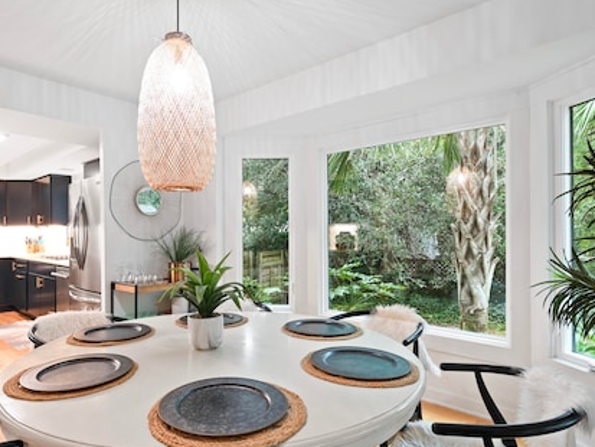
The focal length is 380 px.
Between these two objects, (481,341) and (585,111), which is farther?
(481,341)

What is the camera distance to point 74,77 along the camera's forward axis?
2.79 m

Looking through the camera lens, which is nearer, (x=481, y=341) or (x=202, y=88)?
(x=202, y=88)

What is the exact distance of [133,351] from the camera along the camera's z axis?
1.45 metres

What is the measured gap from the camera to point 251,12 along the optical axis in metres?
2.09

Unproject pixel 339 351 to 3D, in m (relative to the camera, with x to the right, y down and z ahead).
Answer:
(0.15, 0.49, 1.49)

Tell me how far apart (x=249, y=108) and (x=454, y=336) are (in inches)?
95.0

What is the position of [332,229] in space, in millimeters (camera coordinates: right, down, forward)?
(289, 62, 3553)

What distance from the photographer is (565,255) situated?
2434 mm

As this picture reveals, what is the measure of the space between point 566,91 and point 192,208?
293 centimetres

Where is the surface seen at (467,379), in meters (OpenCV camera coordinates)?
(1.15, 1.09, 2.78)

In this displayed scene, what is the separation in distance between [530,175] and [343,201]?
55.3 inches

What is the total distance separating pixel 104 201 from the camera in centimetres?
317

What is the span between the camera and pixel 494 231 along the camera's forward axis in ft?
9.31

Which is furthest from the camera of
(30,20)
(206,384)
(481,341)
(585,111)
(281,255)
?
(281,255)

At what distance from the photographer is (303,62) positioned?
9.26ft

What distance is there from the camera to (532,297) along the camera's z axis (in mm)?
2585

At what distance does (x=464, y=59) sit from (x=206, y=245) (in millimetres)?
2505

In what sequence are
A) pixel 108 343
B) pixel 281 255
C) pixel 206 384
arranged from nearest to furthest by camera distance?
pixel 206 384 → pixel 108 343 → pixel 281 255

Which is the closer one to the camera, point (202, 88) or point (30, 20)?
point (202, 88)

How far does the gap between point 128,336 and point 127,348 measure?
0.38 feet

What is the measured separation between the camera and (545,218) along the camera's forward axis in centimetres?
248

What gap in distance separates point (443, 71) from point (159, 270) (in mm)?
2818
